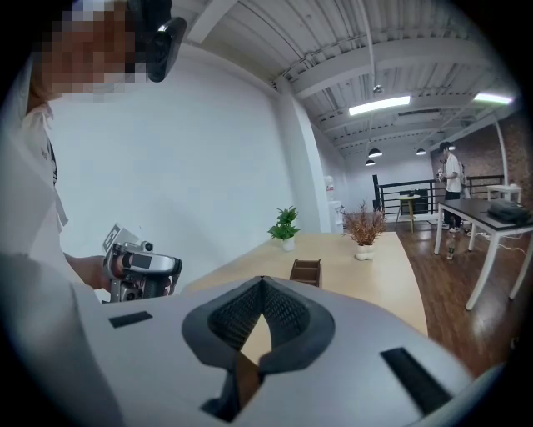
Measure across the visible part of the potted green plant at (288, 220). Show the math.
Actual size ≈ 21.7 cm
Edges: (280, 240), (294, 208)
Apparent size = √((294 − 280)² + (240 − 208)²) = 35 px
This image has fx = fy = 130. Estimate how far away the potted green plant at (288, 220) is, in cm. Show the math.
Depth = focal length × actual size ÷ apparent size = 130 × 21.7 ÷ 35 = 80.6 cm
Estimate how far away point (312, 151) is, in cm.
143.4
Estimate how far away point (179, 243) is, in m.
0.599
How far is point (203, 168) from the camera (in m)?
0.722
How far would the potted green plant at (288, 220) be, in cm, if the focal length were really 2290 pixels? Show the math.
Depth = focal length × actual size ÷ apparent size = 2290 × 21.7 ÷ 35 = 1419.8 cm
